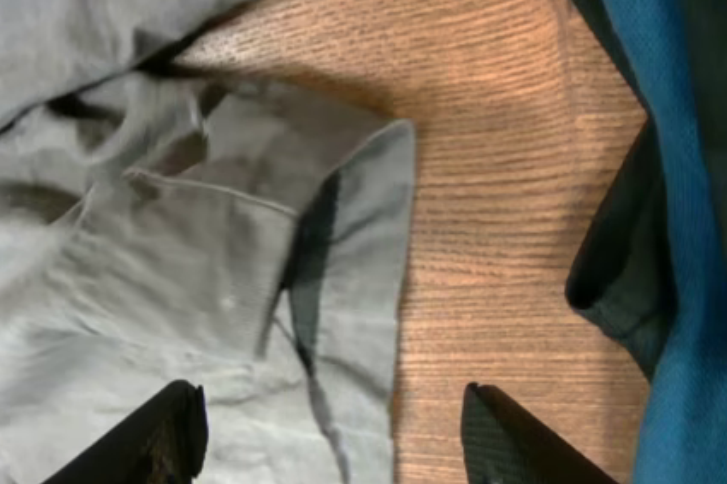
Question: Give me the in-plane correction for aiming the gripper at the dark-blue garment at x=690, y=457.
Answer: right: 96 mm, down: 52 mm

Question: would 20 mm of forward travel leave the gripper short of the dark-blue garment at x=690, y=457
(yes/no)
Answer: yes

